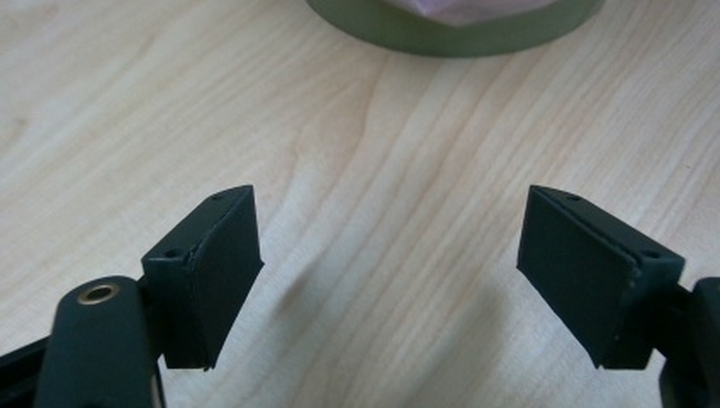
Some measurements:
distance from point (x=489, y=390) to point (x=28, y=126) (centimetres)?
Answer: 20.0 centimetres
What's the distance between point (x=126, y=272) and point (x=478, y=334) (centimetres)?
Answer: 11.4 centimetres
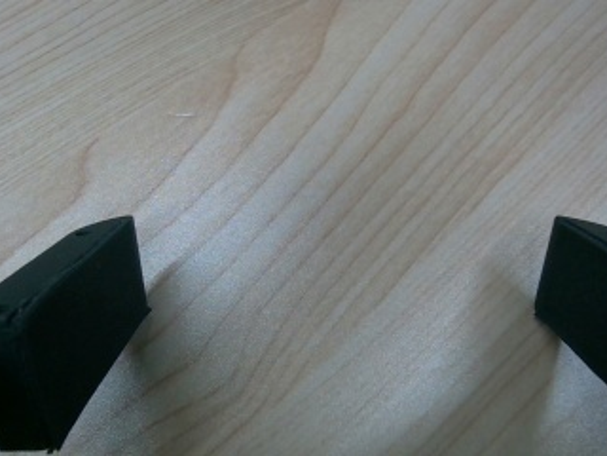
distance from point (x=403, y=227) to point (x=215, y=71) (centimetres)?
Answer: 7.4 centimetres
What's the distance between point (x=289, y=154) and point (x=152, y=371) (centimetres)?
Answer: 6.4 centimetres
